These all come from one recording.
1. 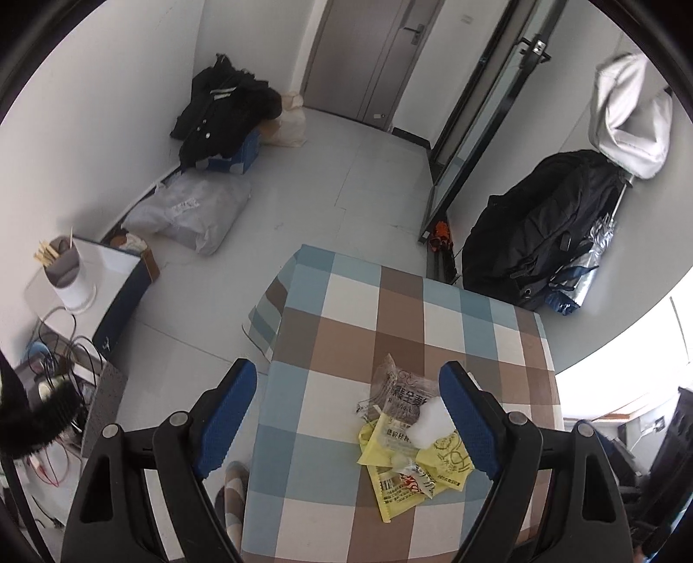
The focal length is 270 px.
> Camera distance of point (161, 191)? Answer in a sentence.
In camera coordinates, point (161, 191) has a depth of 0.721 m.
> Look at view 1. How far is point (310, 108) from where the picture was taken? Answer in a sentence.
Point (310, 108) has a depth from the camera of 1.896 m.
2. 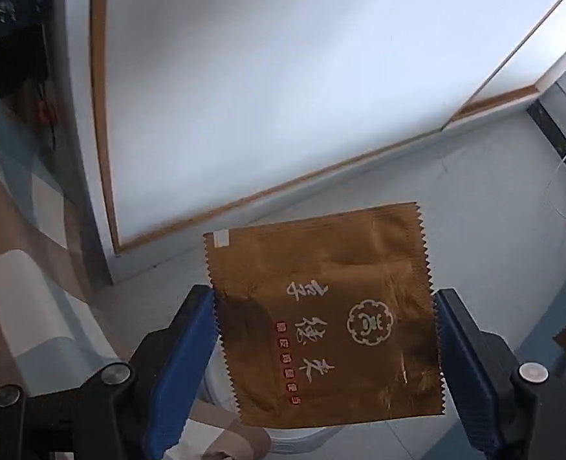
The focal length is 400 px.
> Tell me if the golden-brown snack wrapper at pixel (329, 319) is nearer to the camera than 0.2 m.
Yes
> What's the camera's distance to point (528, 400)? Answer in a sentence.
Point (528, 400) appears at a camera distance of 0.063 m.
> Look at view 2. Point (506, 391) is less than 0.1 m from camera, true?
Yes
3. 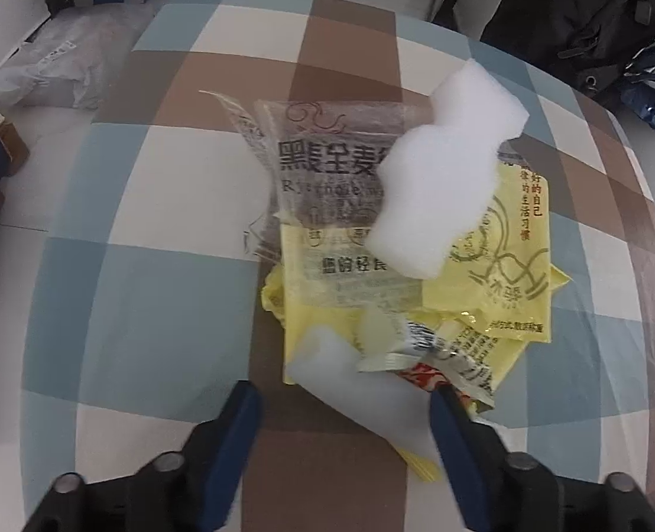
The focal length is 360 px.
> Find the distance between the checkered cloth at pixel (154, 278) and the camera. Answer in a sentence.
The z-distance from the camera to the checkered cloth at pixel (154, 278) is 0.126 m.
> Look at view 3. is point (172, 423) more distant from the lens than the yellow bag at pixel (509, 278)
No
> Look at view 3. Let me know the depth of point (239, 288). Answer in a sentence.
The camera is separated from point (239, 288) by 0.133 m.
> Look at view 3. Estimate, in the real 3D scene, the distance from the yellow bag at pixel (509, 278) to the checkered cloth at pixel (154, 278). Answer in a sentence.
The direct distance between the yellow bag at pixel (509, 278) and the checkered cloth at pixel (154, 278) works out to 0.143 m.
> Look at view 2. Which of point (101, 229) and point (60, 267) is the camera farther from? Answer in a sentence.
Of point (101, 229) and point (60, 267), the camera is farther from point (101, 229).
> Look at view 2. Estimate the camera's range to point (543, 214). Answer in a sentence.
Point (543, 214) sits 1.048 m from the camera.
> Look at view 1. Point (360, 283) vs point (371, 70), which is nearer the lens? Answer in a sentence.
Between point (360, 283) and point (371, 70), the one closer to the camera is point (360, 283).
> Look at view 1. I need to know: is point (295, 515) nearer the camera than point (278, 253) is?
Yes
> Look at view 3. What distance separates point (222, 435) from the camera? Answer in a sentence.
Point (222, 435) is at a depth of 0.082 m.
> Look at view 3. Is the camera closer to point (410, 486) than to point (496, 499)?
No
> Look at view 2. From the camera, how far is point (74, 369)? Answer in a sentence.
The camera depth at point (74, 369) is 0.204 m.
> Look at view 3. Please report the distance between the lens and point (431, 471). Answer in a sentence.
As far as I can tell, point (431, 471) is 0.120 m from the camera.
